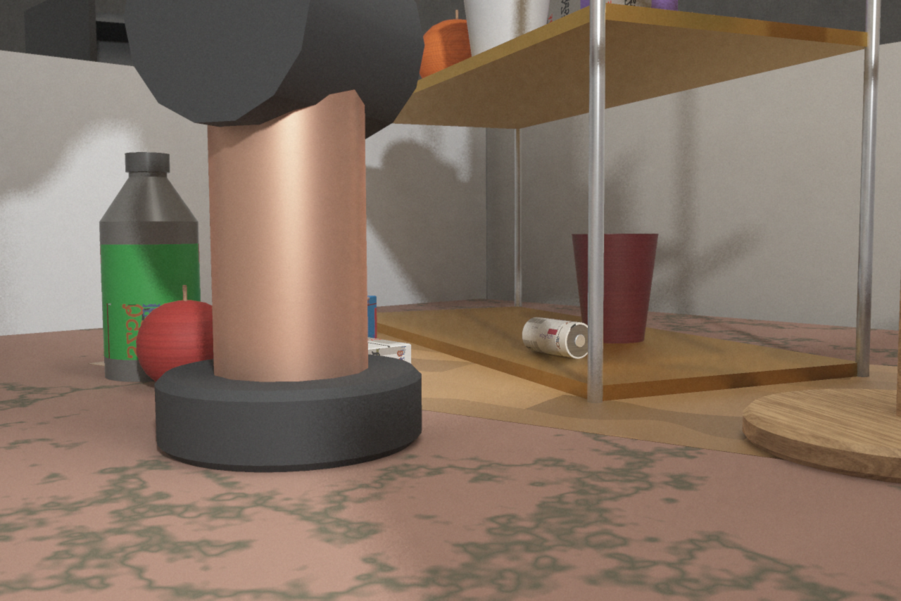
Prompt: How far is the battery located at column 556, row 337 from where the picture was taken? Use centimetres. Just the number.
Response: 63.2

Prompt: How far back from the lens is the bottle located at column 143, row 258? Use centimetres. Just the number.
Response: 59.6

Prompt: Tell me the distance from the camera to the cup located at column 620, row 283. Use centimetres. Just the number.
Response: 70.5

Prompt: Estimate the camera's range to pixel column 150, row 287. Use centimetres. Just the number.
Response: 59.8

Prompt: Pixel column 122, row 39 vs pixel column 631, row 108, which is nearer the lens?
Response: pixel column 631, row 108

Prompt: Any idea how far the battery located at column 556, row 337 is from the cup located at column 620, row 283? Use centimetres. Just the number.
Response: 10.3

